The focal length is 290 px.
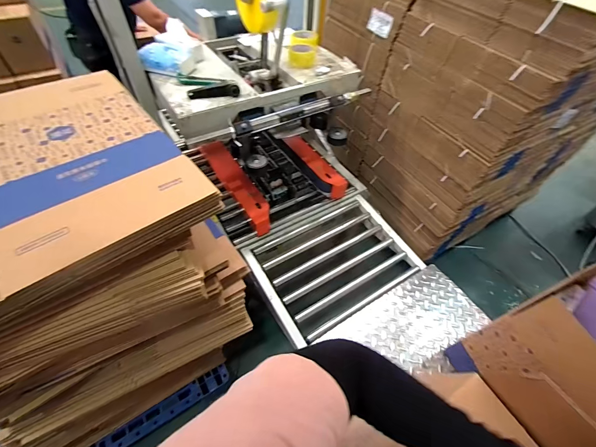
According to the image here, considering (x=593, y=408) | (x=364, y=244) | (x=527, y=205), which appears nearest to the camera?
(x=593, y=408)

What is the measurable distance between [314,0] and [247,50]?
1.085 feet

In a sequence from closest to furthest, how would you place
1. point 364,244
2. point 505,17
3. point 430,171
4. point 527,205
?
point 505,17
point 430,171
point 364,244
point 527,205

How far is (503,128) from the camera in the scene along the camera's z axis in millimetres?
928

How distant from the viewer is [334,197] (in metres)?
1.260

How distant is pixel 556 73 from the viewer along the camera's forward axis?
79.7 cm

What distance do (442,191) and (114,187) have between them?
118.0cm

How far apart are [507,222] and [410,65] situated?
4.906 feet

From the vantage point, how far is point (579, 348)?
550 mm

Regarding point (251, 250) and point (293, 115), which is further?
point (251, 250)

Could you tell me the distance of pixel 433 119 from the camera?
3.722 ft

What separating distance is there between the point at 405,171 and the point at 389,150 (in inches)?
5.40

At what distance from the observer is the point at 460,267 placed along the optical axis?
1750 mm

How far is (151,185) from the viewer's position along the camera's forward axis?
0.590 metres

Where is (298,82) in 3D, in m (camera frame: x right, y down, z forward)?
(0.002, -0.494, 1.012)

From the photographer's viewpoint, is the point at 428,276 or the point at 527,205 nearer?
the point at 428,276

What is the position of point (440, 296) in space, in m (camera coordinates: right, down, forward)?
(0.516, 0.264, 1.037)

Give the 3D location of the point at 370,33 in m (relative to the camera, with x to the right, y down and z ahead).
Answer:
(0.323, -0.843, 1.279)

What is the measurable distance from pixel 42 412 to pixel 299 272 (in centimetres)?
78.1

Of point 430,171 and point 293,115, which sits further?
point 430,171

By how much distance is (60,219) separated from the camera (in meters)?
0.470

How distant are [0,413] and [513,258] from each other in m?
2.495

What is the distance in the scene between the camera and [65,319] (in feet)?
1.628
